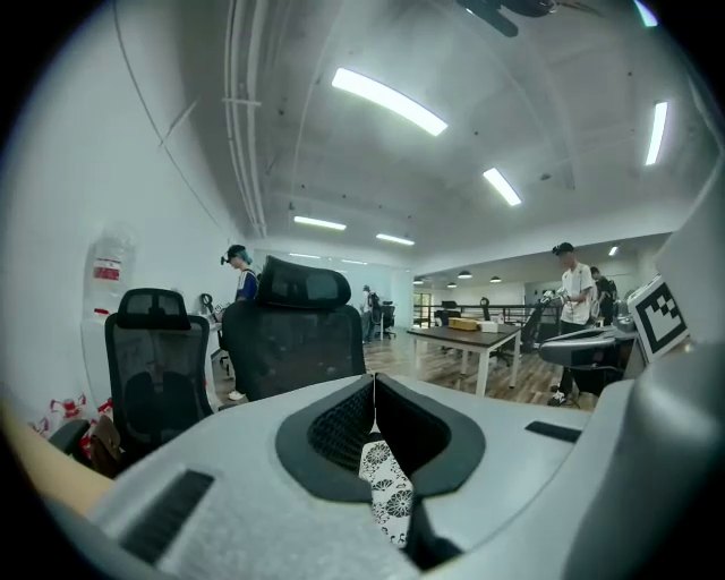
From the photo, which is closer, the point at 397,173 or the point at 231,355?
the point at 231,355

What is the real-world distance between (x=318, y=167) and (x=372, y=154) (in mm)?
948

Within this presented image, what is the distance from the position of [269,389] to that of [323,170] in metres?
3.332

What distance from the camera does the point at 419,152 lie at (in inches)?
85.33

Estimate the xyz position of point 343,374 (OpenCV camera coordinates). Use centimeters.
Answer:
(-7.1, 29.2, 55.0)

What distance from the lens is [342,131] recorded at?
1.865 m

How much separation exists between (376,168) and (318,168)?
100.8 centimetres

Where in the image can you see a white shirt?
[576,289]

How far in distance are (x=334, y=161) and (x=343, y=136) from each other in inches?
20.86

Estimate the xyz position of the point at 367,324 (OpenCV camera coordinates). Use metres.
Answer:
(0.071, 0.773, 3.706)

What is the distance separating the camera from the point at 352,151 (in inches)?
87.84

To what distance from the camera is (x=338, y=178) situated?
2866 mm

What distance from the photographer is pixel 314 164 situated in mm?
2484

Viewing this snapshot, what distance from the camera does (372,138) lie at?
198.6 cm

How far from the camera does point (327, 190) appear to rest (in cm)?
322.6

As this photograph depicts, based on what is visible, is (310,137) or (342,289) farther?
(310,137)

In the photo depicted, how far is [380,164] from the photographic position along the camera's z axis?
2.516 metres
